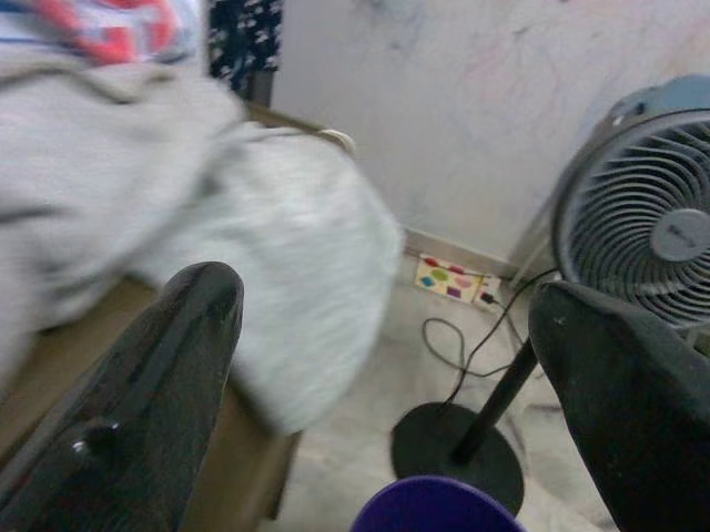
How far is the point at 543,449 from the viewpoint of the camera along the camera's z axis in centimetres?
105.6

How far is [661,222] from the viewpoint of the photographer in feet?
1.66

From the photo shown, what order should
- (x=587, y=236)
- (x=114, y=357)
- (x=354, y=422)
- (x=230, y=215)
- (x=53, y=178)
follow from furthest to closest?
(x=354, y=422), (x=587, y=236), (x=230, y=215), (x=53, y=178), (x=114, y=357)

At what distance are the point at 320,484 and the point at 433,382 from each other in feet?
1.29

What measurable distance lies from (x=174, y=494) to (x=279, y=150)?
0.749 ft

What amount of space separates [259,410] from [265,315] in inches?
2.31

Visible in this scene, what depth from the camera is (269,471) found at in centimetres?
28.7

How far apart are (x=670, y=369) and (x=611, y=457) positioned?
0.062ft

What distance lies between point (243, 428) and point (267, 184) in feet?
0.43

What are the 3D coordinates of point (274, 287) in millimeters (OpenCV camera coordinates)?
(-43, 10, 230)

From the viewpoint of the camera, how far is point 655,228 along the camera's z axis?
51.2cm

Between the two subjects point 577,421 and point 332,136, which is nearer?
point 577,421

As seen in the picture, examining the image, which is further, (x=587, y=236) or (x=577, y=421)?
(x=587, y=236)

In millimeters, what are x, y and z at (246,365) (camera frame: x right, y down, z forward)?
(-54, 47, 220)

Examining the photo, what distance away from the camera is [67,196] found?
0.12m

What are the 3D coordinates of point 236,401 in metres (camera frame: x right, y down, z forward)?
(-0.063, 0.069, 0.234)

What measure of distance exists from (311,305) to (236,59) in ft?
2.59

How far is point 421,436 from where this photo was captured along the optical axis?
3.196 ft

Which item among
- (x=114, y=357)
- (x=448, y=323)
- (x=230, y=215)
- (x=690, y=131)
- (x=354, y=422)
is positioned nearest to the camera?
(x=114, y=357)

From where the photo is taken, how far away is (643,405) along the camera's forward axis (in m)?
0.07

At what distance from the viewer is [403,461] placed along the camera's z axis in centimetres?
91.8

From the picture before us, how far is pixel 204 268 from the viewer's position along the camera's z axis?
0.09m

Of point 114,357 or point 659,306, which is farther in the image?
point 659,306
